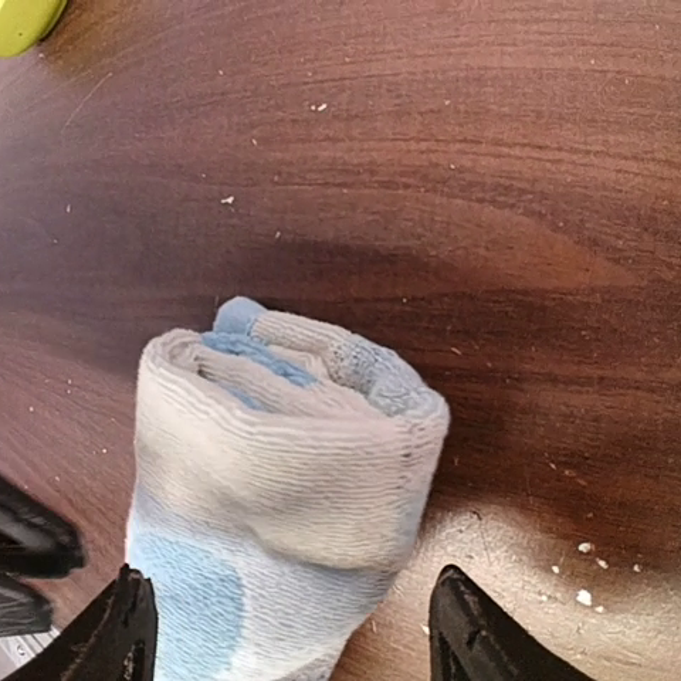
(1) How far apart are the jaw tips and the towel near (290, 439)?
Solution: 3.6 centimeters
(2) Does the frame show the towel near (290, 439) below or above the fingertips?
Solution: above
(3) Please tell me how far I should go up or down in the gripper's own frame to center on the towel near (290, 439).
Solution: up: 3.5 centimeters
